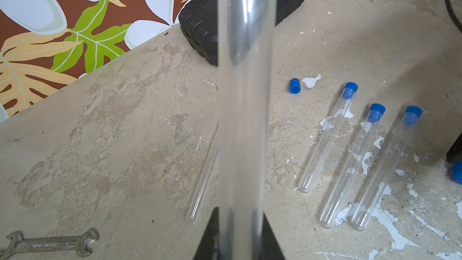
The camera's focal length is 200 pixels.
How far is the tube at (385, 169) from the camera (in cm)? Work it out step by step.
Actual size ≈ 15.9 cm
Edges: (356, 228), (417, 106)
Size in the image = √((417 − 356)² + (228 − 106)²) = 136 px
Depth = focal length × actual size / size in the image = 200 × 15.9 / 136 = 23.4 cm
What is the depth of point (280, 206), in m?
0.239
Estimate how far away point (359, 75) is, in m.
0.308
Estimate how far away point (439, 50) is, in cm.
30.2
